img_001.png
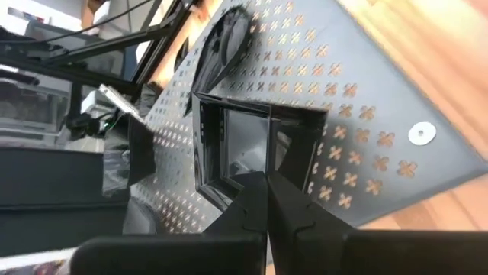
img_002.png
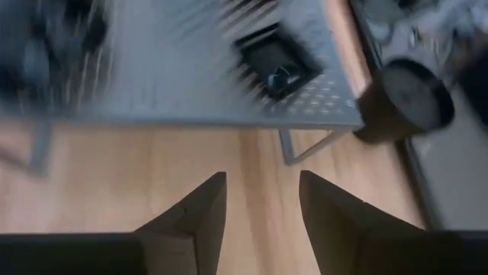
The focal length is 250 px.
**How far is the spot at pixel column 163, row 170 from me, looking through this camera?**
29.3 centimeters

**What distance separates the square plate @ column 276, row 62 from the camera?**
21.0 centimeters

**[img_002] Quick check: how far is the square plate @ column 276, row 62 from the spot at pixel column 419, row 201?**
33.3 centimeters

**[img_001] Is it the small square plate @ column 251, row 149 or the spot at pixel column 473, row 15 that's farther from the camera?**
The spot at pixel column 473, row 15

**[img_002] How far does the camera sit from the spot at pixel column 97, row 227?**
25.2 centimeters

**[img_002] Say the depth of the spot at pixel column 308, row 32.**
24.7 centimeters

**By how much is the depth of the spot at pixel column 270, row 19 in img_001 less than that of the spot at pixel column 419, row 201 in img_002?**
20.3 centimeters

